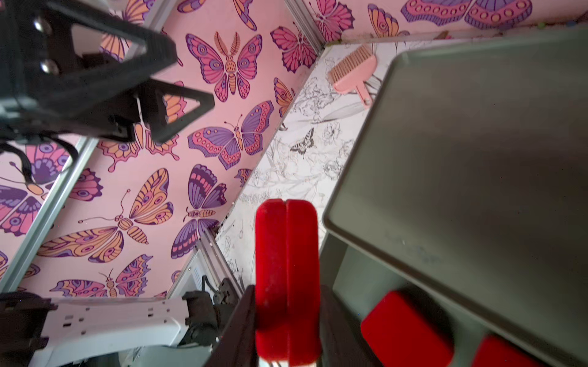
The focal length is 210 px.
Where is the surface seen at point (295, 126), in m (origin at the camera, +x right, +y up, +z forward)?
(0.021, 0.154, 0.636)

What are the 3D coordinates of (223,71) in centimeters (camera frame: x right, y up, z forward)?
(-18.7, 29.1, 59.2)

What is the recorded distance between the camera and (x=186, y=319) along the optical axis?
0.390 m

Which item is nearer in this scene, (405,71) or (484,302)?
(484,302)

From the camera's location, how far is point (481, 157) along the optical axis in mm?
157

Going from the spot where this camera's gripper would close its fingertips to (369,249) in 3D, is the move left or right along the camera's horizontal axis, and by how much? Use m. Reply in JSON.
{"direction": "right", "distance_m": 0.071}

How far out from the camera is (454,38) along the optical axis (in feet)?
1.411

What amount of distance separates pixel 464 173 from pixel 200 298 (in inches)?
19.33

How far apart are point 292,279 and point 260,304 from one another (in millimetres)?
15

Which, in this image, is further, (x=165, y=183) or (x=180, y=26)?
(x=165, y=183)

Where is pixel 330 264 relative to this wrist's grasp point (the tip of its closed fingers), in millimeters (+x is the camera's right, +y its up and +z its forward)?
(47, -39, 142)

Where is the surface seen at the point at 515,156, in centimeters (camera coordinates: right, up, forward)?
(16.0, 1.5, 14.6)

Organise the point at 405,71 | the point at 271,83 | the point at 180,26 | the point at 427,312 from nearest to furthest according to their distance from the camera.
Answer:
the point at 427,312, the point at 405,71, the point at 180,26, the point at 271,83

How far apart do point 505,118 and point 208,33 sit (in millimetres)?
620

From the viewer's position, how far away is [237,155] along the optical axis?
0.716 metres

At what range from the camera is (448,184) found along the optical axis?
165 mm

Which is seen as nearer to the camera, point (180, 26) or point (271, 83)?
point (180, 26)

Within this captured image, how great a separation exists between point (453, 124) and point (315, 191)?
0.348 meters

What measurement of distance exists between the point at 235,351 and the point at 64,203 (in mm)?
684

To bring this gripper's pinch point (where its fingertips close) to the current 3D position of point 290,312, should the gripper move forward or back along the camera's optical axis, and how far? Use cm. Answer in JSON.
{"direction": "back", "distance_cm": 2.0}

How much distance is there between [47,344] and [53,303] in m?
0.063

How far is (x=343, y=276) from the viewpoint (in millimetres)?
250

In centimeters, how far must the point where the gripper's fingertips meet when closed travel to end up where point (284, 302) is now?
2.1

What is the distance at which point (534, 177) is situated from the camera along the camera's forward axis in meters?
0.137

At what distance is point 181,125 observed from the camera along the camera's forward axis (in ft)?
0.731

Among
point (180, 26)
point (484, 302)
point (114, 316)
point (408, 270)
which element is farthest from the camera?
point (180, 26)

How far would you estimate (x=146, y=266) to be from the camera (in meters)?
0.678
